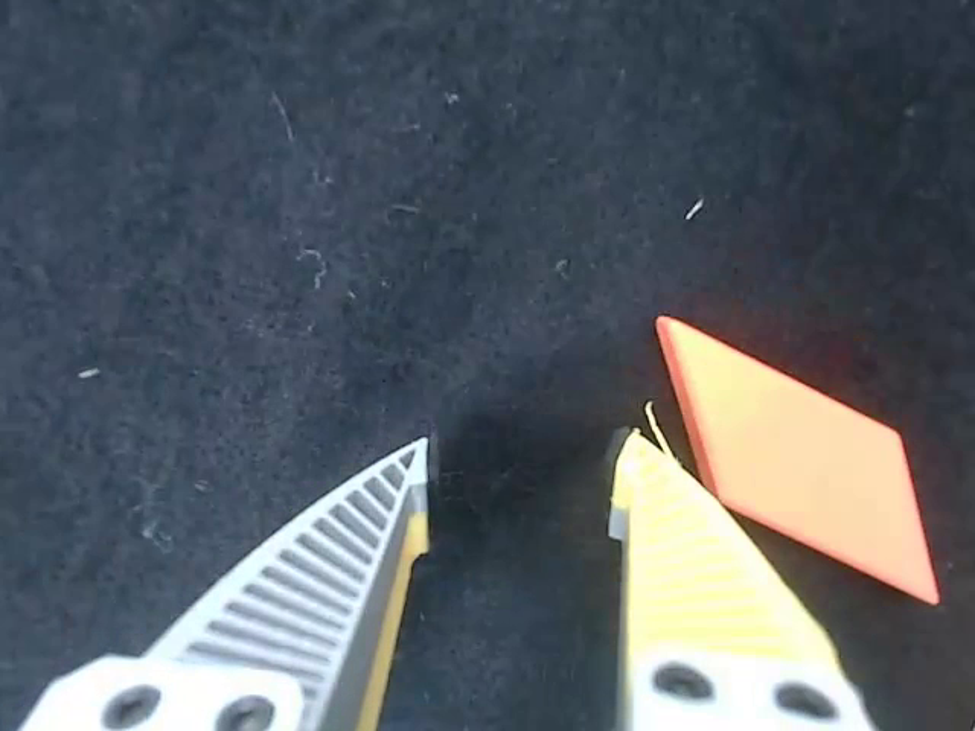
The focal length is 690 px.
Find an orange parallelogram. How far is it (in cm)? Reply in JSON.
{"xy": [800, 459], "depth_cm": 12.3}
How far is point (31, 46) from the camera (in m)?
0.116
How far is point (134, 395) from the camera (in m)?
0.126
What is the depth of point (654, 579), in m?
0.092
